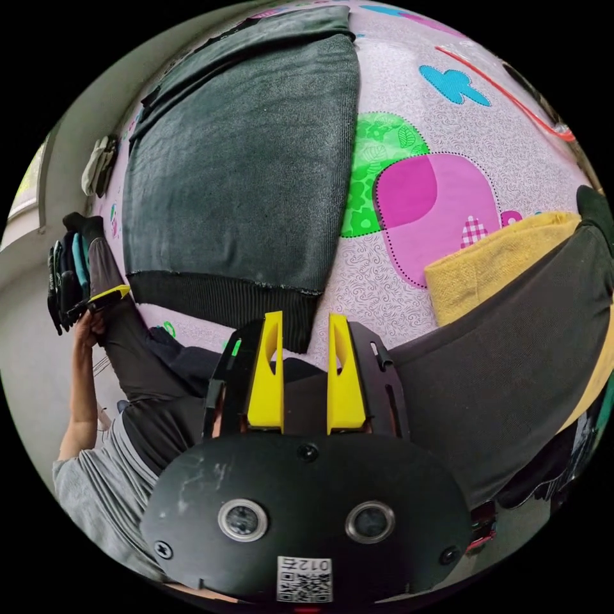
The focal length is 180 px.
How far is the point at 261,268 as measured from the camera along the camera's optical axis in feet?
0.69

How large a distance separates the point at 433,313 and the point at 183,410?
1.433ft

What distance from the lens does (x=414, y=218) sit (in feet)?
0.48

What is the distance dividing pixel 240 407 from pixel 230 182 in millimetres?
247

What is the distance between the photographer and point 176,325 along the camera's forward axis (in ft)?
1.09

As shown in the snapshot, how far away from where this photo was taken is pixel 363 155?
0.451ft

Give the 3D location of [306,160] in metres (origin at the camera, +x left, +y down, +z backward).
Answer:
(0.002, -0.160, -0.148)

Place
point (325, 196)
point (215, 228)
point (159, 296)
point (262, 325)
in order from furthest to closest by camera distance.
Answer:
1. point (159, 296)
2. point (215, 228)
3. point (325, 196)
4. point (262, 325)

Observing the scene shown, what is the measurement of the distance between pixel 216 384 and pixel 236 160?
0.25 metres

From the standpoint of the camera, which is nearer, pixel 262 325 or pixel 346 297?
pixel 262 325

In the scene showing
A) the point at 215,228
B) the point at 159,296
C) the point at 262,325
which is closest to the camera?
the point at 262,325

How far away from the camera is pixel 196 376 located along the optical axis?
0.27 meters

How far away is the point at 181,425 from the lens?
245mm

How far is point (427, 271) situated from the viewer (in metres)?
0.14

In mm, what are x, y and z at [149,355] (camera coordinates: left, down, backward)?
(358, 96, -305)

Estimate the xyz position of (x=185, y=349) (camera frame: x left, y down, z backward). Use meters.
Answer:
(0.255, 0.075, -0.316)

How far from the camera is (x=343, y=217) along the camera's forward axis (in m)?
0.17

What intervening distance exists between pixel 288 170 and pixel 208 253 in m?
0.16

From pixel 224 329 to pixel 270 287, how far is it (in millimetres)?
123

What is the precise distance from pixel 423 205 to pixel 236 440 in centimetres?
22.0

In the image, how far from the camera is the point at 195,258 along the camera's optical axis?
0.24 meters

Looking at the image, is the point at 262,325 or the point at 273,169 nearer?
the point at 262,325

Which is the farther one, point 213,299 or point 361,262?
point 213,299
